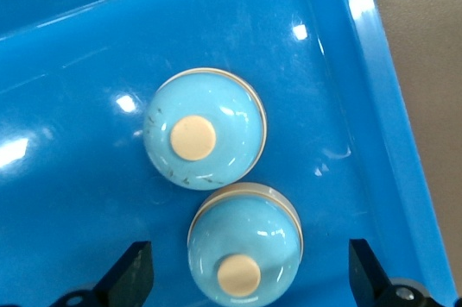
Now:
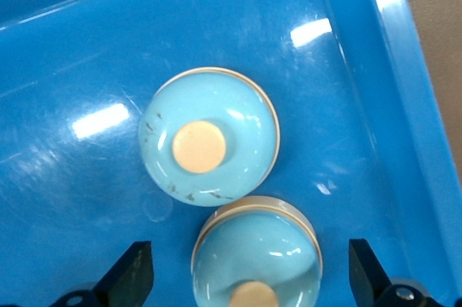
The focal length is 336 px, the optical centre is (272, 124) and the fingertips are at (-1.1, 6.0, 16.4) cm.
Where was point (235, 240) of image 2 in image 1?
[225, 219]
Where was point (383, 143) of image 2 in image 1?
[358, 137]
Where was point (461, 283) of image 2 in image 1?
[425, 267]
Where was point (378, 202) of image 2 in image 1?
[356, 191]
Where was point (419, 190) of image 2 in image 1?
[388, 180]
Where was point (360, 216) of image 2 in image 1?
[339, 203]
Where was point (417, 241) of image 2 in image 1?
[389, 226]
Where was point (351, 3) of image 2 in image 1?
[330, 12]
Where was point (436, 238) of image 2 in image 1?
[403, 224]
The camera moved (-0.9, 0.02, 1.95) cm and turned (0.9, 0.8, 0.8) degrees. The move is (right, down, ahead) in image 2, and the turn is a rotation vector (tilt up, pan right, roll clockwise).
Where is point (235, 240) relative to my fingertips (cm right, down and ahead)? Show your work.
In image 1: (225, 219)
Lens distortion: small
Corrected for the turn = (225, 219) rotated by (-0.9, -0.8, -0.8) degrees = (221, 226)
Parallax in x = 221 - 235 = -14 px
Pixels from centre = 221 - 272 = -51 px
Depth = (focal length × move right - pixels from centre × move ahead) / parallax = (336 × (-0.9) - (-51) × 1.95) / (-14) = (-302.4 - (-99.45)) / (-14) = -202.95 / (-14) = 14.5 cm
Right of the camera = (x - centre x) × depth / focal length = (235 - 272) × 14.5 / 336 = -1.6 cm
Down from the camera = (y - centre y) × depth / focal length = (240 - 124) × 14.5 / 336 = 5.0 cm
Offset = (right, down, depth) - fingertips = (-1.6, 5.0, 14.5) - (-1.1, 6.0, 16.4) = (-0.5, -1.0, -1.9) cm
Between the fingers? maybe
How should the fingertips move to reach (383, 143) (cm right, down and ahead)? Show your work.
In image 1: (358, 137)
Lens distortion: small
Corrected for the turn = (358, 137) rotated by (-0.9, -0.8, -0.8) degrees = (353, 141)
Parallax in x = 353 - 383 = -30 px
Pixels from centre = 353 - 272 = 81 px
Depth = (focal length × move right - pixels from centre × move ahead) / parallax = (336 × (-0.9) - 81 × 1.95) / (-30) = (-302.4 - 157.95) / (-30) = -460.35 / (-30) = 15.3 cm
Right of the camera = (x - centre x) × depth / focal length = (383 - 272) × 15.3 / 336 = 5.1 cm
Down from the camera = (y - centre y) × depth / focal length = (143 - 124) × 15.3 / 336 = 0.9 cm
Offset = (right, down, depth) - fingertips = (5.1, 0.9, 15.3) - (-1.1, 6.0, 16.4) = (6.2, -5.1, -1.1) cm
Between the fingers? no
